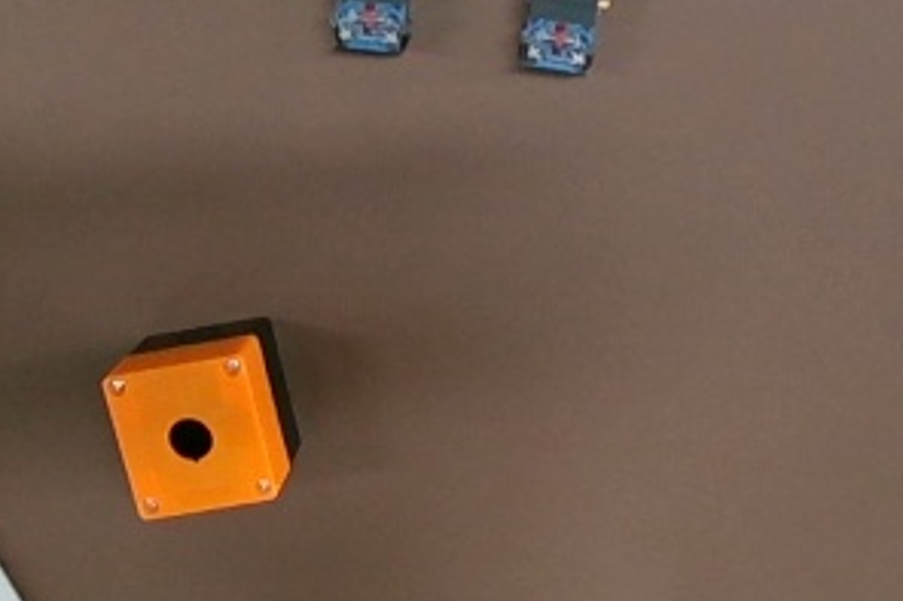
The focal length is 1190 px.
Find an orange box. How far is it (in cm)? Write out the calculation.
Pixel: (199, 404)
Endpoints: (181, 333), (223, 508)
Apparent span = sqrt((223 - 181)^2 + (508 - 333)^2) = 180 px
Real span: about 9.2 cm
Distance from the camera = focal length * real span / apparent span = 1190 * 9.2 / 180 = 60.8 cm
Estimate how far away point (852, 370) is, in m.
0.638
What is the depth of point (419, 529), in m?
0.664
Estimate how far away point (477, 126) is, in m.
0.608
